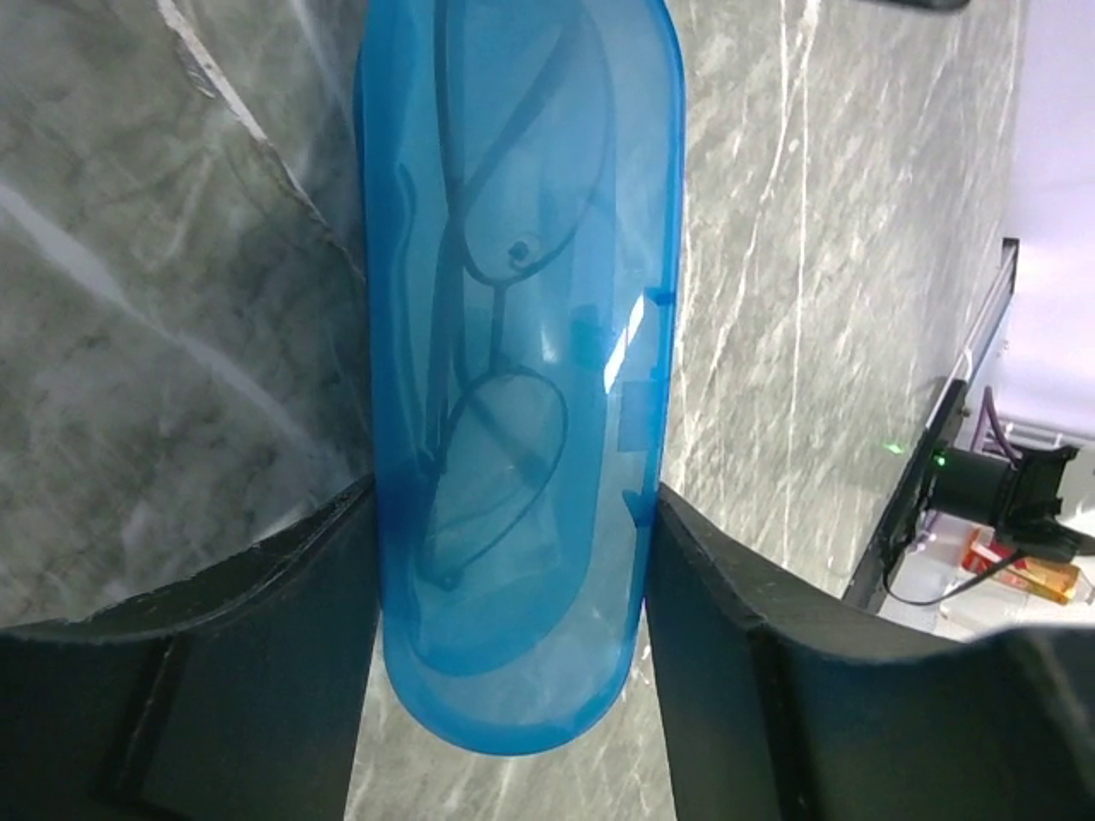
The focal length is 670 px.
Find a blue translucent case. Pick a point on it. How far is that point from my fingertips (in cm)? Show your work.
Where the fingertips would meet: pixel (518, 494), depth ≈ 14.9 cm
Blue translucent case: pixel (522, 124), depth ≈ 11.0 cm
Forward = object depth - fingertip depth = 11.0 - 14.9 = -3.9 cm
Right of the fingertips ≈ 0.2 cm
Down from the fingertips ≈ -6.6 cm
Distance = √(forward² + right² + down²) = √((-3.9)² + 0.2² + (-6.6)²) = 7.7 cm
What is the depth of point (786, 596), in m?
0.08
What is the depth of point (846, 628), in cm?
7.1
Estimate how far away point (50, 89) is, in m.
0.10
